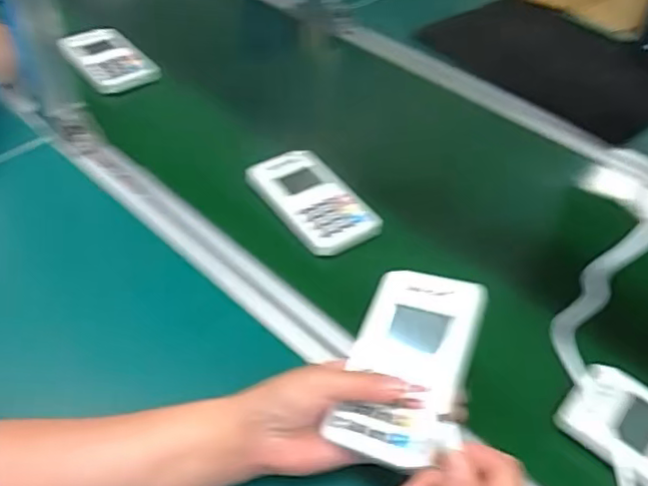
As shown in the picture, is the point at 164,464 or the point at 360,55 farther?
the point at 360,55

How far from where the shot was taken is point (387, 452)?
39.6 cm

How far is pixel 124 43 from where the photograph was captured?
2.778 ft

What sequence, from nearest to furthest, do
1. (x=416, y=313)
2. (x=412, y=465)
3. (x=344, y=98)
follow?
(x=412, y=465) < (x=416, y=313) < (x=344, y=98)

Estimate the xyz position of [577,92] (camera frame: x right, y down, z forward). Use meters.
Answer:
(0.388, -0.230, 0.937)

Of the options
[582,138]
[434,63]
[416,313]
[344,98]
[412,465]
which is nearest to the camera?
[412,465]

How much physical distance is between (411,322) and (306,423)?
0.348ft

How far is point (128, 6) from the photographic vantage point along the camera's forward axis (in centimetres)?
119.7

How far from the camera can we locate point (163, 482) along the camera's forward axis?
0.397 meters

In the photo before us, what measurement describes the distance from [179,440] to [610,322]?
649 mm

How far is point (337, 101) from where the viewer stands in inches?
40.10

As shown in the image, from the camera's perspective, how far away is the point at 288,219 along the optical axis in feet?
2.015

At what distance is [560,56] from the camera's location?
0.938m

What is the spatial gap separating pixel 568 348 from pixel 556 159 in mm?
530

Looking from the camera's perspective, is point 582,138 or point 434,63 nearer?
point 582,138

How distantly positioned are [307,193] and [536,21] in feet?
1.813

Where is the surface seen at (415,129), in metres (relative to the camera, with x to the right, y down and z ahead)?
(0.141, -0.176, 0.944)

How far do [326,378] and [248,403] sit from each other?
56 mm

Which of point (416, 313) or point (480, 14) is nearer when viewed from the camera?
point (416, 313)

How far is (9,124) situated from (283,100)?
0.482 m

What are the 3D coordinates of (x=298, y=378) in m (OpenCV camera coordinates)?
(-0.017, 0.093, 0.417)

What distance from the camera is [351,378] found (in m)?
0.409

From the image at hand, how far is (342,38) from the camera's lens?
95.9 cm
